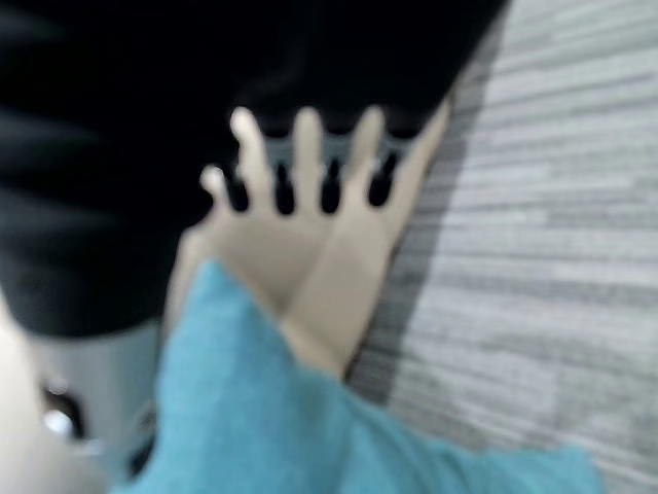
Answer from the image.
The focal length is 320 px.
Looking through the camera, pixel <353, 140> is about 11.4 centimetres away.
From the lens, pixel <468, 58> is about 6.5 centimetres away.
Seen from the camera, pixel <277, 107> lies at a depth of 7.0 centimetres.
